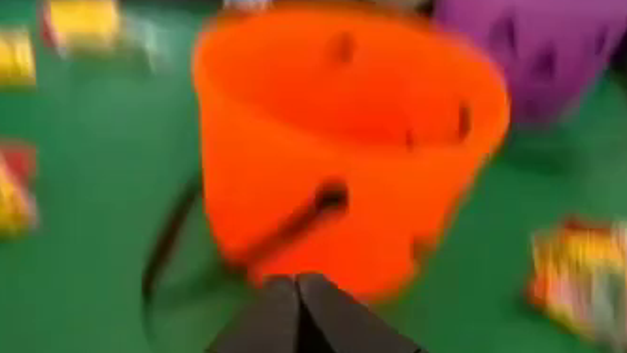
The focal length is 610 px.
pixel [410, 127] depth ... 442 millimeters
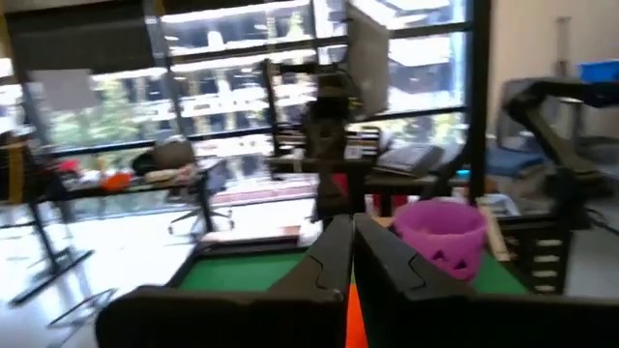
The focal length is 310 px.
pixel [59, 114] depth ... 3246 millimeters
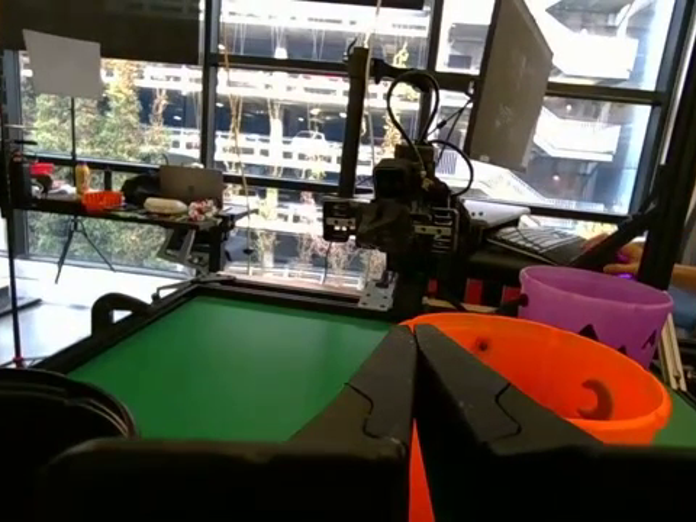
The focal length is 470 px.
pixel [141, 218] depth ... 2028 millimeters
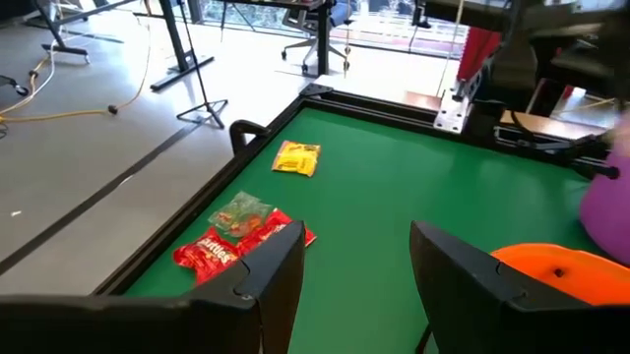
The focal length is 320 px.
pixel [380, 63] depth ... 2947 millimeters
